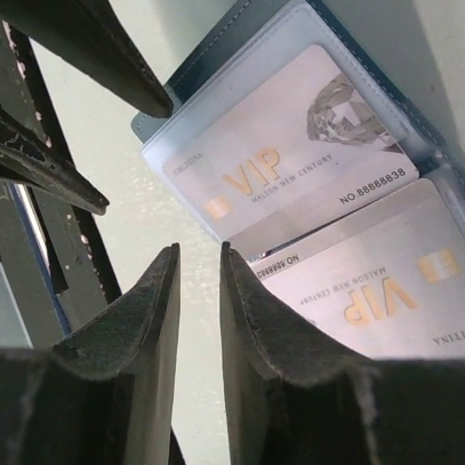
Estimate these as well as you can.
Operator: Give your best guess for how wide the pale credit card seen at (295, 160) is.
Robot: 2.1 inches
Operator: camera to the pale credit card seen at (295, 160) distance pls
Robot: 6.7 inches
